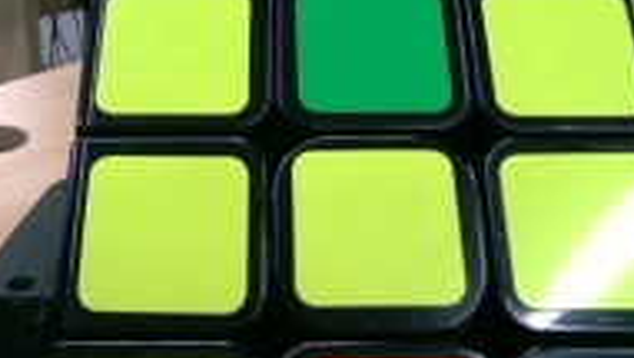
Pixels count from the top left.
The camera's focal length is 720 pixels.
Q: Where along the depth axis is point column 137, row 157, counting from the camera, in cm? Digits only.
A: 7.9
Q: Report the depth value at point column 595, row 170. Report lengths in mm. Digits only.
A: 80
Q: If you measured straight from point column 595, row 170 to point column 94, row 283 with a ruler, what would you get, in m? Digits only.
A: 0.055
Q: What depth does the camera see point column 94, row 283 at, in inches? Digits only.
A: 2.9
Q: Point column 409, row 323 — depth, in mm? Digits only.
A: 72
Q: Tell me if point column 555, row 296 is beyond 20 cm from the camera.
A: no
